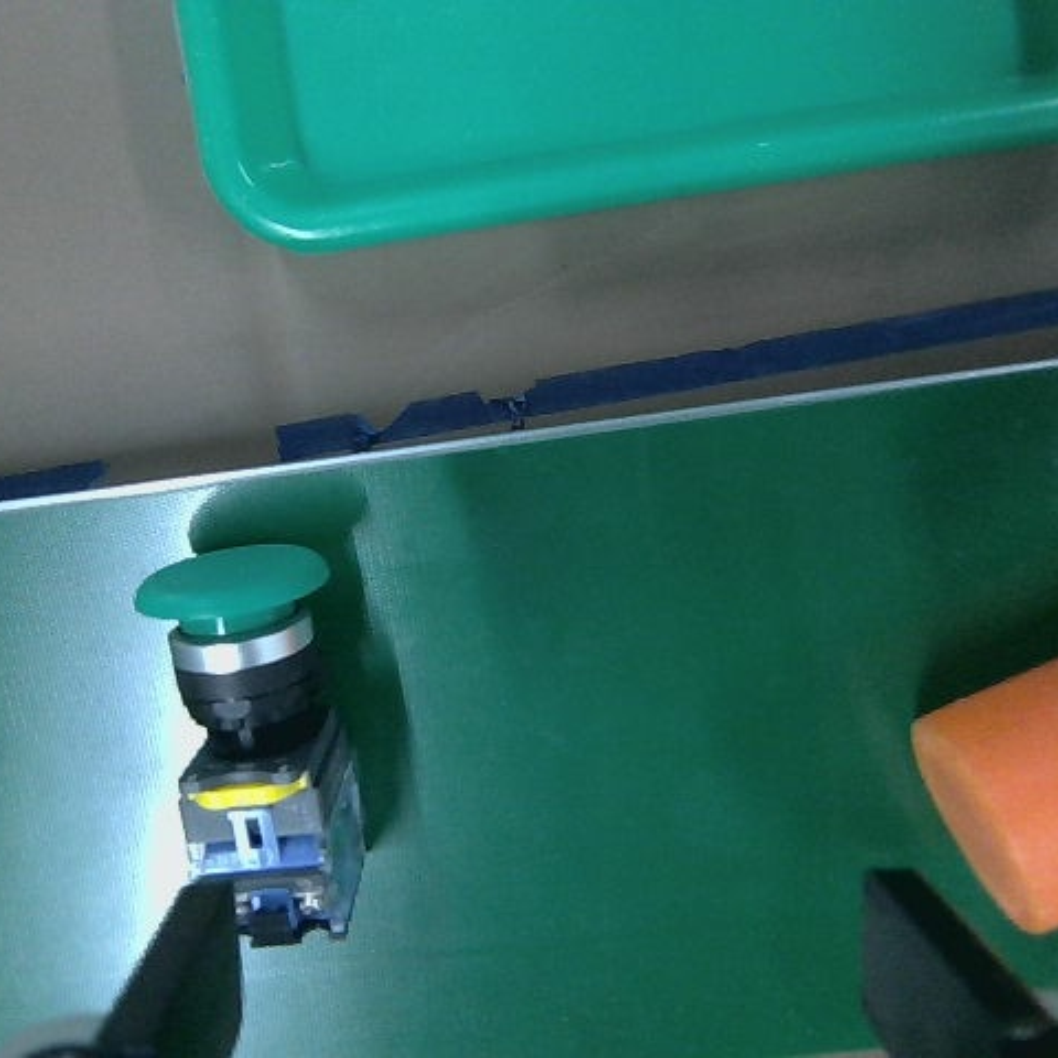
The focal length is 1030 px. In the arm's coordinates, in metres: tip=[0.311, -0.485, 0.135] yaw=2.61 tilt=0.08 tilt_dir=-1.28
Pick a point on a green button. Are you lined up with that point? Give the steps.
Green button: at (239, 589)
Going straight down, the gripper lands at: (539, 767)
Gap right in the image ≈ -0.059 m
Gap up in the image ≈ 0.044 m
Image right, in the arm's axes = (cos(yaw), sin(yaw)) = (cos(2.61), sin(2.61)) = (-0.862, 0.507)
Image up, in the arm's axes = (-sin(yaw), cos(yaw)) = (-0.507, -0.862)
Move = gap right × image right + gap up × image up = -0.059 × (-0.862, 0.507) + 0.044 × (-0.507, -0.862) = (0.029, -0.068) m
Goal = tip + move = (0.311, -0.485) + (0.029, -0.068) = (0.340, -0.553) m
Length of the move = √(0.029² + (-0.068)²) = 0.074 m
Lined up (within 0.02 m)? 0.074 ≥ 0.02, so no
